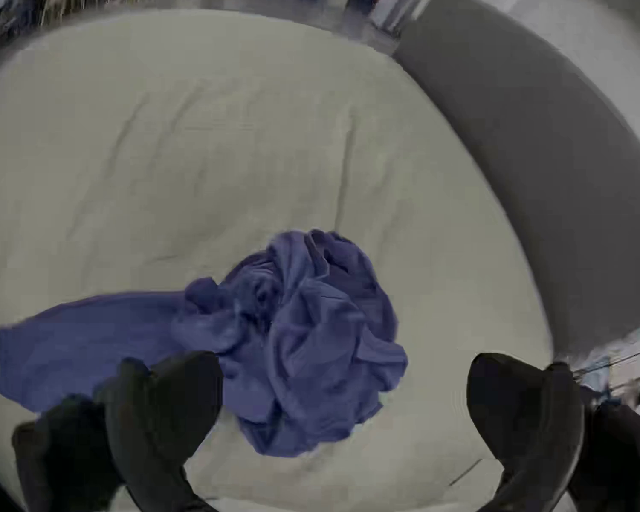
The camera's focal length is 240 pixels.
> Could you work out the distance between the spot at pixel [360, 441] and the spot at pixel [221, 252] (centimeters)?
26.2
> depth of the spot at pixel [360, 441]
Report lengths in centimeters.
22.1
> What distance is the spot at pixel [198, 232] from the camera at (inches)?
9.8
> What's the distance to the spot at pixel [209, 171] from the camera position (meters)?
0.282
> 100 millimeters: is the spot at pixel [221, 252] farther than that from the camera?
yes
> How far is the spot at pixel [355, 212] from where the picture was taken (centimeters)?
34.9
